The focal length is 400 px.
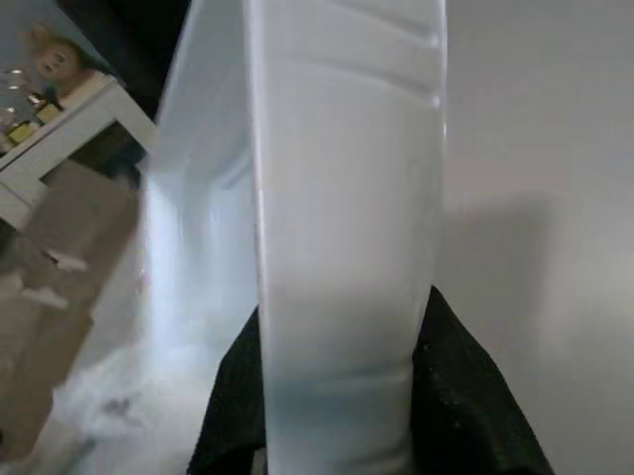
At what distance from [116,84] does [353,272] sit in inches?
42.60

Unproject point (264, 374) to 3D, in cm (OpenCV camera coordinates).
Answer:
(-0.8, 2.1, 5.8)

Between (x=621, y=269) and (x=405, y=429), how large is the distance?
0.364 ft

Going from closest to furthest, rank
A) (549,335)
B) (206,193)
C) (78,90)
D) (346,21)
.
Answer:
(346,21)
(549,335)
(206,193)
(78,90)

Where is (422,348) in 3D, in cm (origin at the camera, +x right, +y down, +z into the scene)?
(1.7, 1.8, 6.2)

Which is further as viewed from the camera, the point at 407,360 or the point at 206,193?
the point at 206,193

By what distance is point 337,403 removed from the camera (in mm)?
58

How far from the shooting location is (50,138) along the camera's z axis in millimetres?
968

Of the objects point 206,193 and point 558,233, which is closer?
point 558,233

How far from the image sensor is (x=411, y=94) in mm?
60

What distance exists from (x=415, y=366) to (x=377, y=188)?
0.028 meters

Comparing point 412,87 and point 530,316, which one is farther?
point 530,316

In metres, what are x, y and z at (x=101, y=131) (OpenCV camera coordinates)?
(-0.537, -0.255, 1.002)

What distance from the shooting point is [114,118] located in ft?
3.255

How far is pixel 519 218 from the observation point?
169mm

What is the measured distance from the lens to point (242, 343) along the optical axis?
2.69 inches

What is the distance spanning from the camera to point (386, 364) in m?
0.060

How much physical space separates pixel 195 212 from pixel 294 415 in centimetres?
17.5

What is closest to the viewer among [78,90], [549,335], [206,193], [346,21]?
[346,21]

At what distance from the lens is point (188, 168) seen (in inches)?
8.09

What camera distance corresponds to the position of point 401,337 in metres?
0.061

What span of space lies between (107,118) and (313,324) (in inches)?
43.51
